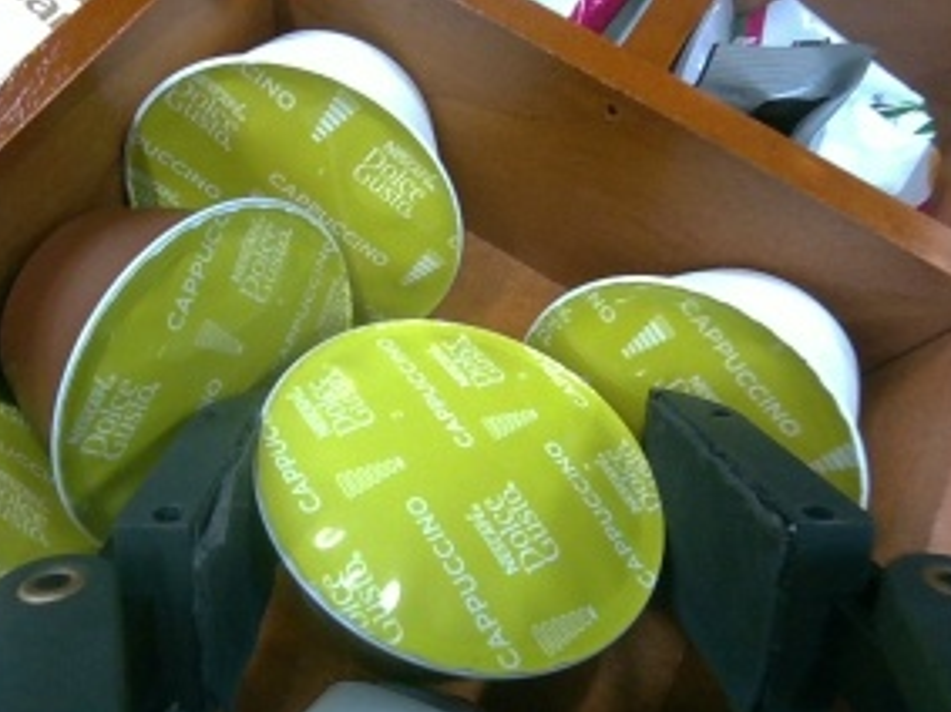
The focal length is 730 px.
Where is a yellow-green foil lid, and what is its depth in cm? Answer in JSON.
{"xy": [230, 297], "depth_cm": 9.4}
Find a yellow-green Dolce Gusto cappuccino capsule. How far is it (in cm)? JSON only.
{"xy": [435, 528], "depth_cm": 7.6}
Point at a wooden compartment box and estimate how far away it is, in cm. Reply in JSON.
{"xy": [619, 176], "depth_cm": 11.5}
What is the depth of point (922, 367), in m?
0.106
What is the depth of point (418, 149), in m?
0.100
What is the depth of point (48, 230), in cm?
10.2
